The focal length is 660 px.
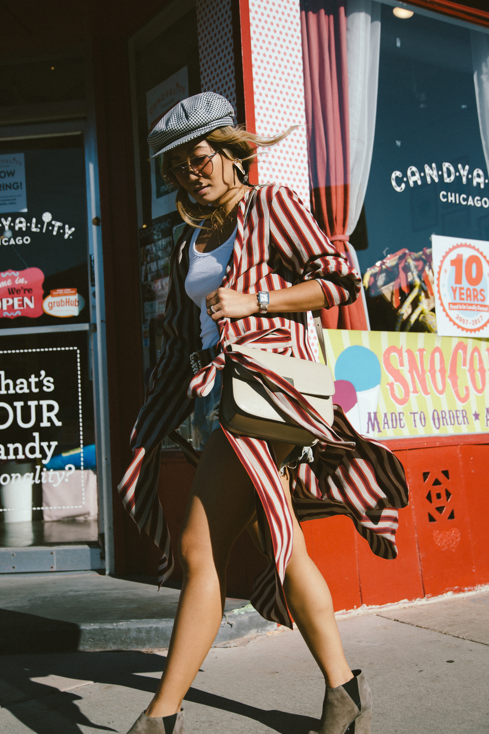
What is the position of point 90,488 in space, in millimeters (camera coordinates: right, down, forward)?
(-1074, 845, 4559)

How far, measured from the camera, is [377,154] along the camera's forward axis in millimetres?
4129

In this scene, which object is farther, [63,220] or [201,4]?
[63,220]

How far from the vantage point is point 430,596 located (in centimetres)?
356

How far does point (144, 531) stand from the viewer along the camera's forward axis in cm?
224

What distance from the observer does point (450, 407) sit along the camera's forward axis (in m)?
4.06

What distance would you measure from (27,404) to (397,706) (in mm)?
3273

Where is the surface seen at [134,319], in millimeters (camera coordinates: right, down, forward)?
(-742, -322, 4436)

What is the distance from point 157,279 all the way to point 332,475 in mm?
2493

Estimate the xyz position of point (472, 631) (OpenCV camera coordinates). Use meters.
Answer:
(1.07, 1.24, 3.07)

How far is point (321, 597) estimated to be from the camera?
6.47 feet

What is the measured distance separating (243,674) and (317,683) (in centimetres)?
32

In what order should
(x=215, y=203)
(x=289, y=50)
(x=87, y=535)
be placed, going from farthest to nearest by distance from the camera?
(x=87, y=535) → (x=289, y=50) → (x=215, y=203)

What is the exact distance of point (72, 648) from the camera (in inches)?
122

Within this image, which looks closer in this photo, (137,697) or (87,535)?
(137,697)

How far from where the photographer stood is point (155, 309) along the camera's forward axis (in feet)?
14.2

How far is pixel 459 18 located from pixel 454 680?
4189mm

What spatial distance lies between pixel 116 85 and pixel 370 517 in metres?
3.59

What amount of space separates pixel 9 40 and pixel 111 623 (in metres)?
3.92

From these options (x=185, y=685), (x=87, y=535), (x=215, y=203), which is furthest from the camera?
(x=87, y=535)

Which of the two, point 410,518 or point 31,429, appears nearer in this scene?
point 410,518

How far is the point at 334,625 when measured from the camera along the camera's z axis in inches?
78.6

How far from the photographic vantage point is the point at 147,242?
4398 mm
